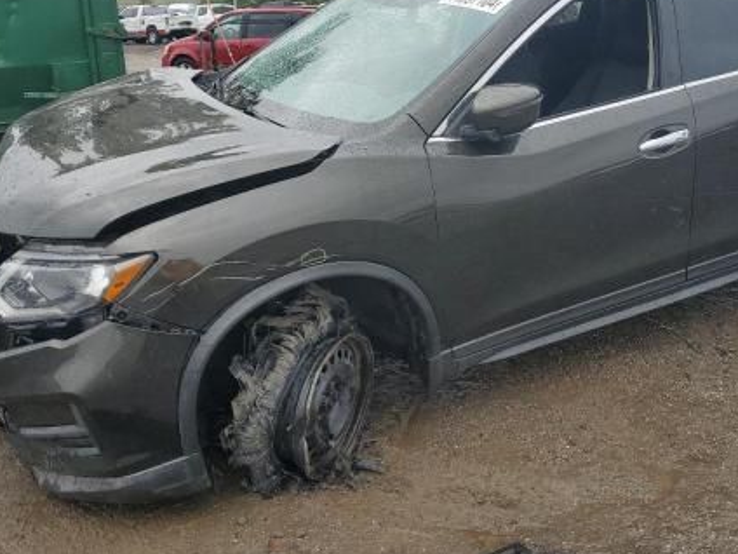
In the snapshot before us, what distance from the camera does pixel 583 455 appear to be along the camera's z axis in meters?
3.33

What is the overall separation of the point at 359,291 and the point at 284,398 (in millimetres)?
473

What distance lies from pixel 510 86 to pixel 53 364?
169 cm

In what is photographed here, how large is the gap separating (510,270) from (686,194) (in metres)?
0.88

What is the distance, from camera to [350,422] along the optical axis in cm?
317

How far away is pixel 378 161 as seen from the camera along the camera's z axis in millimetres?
2954

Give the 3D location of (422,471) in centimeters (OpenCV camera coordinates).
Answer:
(19, 69, 325)

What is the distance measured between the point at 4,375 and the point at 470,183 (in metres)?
1.57

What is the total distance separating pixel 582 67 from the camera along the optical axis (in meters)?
3.46

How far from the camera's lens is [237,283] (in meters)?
2.72

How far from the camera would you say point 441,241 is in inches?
120

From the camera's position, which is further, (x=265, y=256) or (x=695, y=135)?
(x=695, y=135)

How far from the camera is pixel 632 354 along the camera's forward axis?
405 centimetres

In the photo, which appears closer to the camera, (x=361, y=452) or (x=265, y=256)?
(x=265, y=256)

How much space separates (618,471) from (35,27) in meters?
7.29

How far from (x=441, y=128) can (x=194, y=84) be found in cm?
133

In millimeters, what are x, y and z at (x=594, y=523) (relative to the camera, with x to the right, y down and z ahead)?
(737, 804, 2940)

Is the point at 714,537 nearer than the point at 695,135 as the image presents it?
Yes

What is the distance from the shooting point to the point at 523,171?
3.15 m

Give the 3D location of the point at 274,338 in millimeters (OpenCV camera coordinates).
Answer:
(-298, 194, 2891)

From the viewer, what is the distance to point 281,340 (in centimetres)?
289
